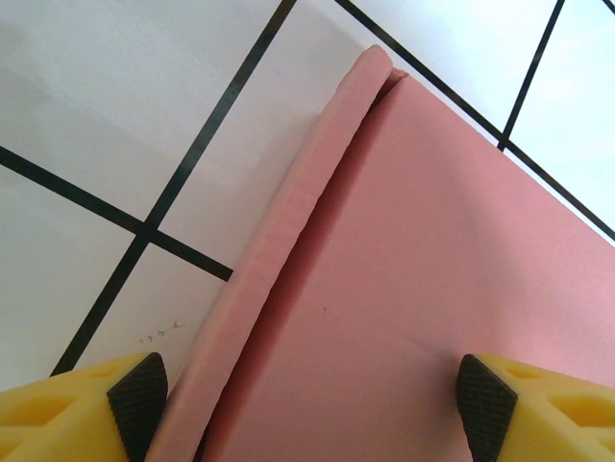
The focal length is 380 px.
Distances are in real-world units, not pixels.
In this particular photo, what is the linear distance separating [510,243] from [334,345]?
5.8 cm

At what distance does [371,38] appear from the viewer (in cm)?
13.5

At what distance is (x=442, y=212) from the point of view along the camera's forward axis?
0.098m

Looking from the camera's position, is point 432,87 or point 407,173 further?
point 432,87

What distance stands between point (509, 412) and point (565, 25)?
18.2 cm

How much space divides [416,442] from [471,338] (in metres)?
0.029

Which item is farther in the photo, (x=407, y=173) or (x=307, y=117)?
(x=307, y=117)

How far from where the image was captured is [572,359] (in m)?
0.113

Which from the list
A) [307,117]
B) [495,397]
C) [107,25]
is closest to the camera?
[495,397]

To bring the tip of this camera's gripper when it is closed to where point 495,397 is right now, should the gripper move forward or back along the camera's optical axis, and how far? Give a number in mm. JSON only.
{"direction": "back", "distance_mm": 17}

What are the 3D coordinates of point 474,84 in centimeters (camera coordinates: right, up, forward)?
(6.8, 6.0, 15.2)

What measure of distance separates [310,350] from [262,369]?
0.038ft

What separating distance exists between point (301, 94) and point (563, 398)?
0.105m

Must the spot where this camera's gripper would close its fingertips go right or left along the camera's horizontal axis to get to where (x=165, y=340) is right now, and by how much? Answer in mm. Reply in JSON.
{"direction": "left", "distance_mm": 41}

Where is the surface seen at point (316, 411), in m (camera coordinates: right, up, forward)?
(0.002, -0.039, 0.084)

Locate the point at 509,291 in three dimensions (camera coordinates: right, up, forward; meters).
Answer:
(0.056, -0.016, 0.104)

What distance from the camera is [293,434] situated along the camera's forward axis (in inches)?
3.20

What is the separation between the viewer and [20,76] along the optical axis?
96 millimetres

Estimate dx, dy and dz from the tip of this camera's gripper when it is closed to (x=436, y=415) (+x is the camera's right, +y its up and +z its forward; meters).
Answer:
(0.031, -0.011, 0.001)

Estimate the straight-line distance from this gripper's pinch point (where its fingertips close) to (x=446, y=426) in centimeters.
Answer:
3.7

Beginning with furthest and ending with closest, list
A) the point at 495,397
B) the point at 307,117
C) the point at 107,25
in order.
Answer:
the point at 307,117, the point at 107,25, the point at 495,397

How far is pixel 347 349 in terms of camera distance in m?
0.089

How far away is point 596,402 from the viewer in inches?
2.71

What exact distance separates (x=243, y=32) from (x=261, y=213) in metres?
0.057

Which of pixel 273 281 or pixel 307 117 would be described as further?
pixel 307 117

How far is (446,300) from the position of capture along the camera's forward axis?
0.096 meters

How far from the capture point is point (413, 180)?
9.6 centimetres
